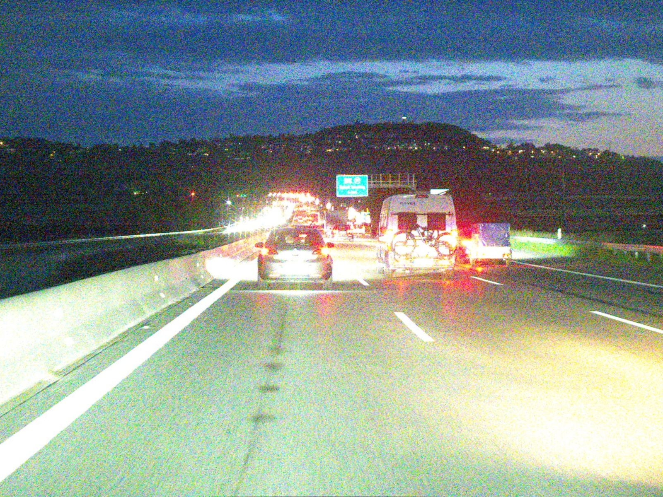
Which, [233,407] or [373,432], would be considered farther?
[233,407]

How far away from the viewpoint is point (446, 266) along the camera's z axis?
39.3 metres

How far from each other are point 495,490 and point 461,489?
196mm

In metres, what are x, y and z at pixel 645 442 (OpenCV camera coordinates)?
(2.24, 1.37, 10.16)

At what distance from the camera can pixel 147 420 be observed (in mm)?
10998

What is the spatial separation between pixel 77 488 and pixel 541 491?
2.69 metres

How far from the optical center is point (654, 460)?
9335 millimetres

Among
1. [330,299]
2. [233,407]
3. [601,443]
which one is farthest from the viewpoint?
[330,299]

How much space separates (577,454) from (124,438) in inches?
125

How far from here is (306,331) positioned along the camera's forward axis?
2003 centimetres

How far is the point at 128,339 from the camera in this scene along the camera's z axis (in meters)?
18.6

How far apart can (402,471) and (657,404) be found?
4017 mm

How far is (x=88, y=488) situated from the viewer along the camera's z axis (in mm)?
8124

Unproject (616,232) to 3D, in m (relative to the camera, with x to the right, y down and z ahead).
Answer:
(13.06, -0.70, 65.24)

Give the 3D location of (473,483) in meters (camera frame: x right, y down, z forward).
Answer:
(0.84, 1.39, 8.45)

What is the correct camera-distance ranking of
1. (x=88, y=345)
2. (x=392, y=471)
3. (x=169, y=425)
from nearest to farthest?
(x=392, y=471) → (x=169, y=425) → (x=88, y=345)

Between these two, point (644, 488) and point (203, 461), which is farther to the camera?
point (203, 461)

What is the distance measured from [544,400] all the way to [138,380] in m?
3.95

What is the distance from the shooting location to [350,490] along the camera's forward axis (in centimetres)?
820

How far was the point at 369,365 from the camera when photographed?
15477 mm

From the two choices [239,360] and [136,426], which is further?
[239,360]

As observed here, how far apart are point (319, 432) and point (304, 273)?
21274 mm

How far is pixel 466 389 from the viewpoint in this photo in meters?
13.4
